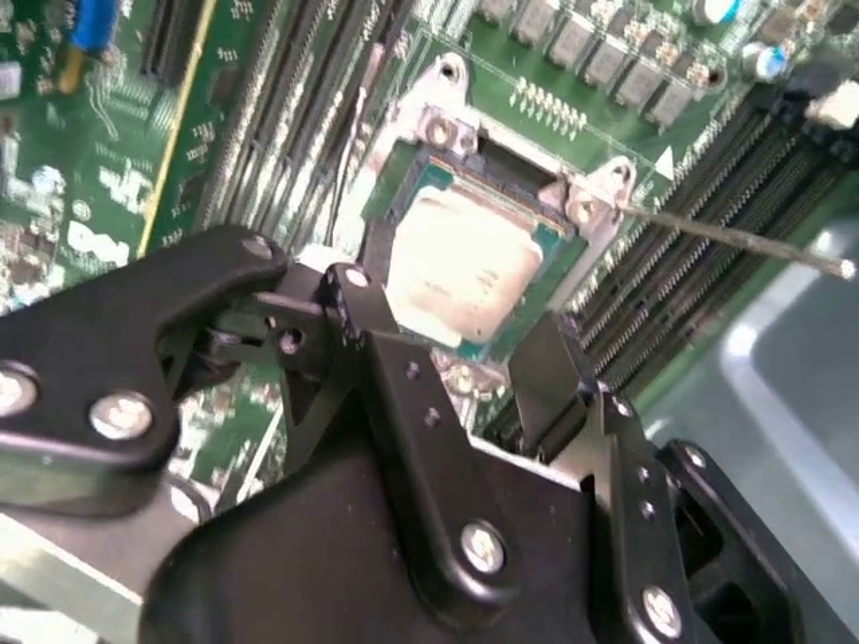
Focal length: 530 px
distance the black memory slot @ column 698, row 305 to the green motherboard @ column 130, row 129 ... 181 mm
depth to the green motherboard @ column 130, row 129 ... 151 mm
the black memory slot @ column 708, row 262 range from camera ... 162 mm
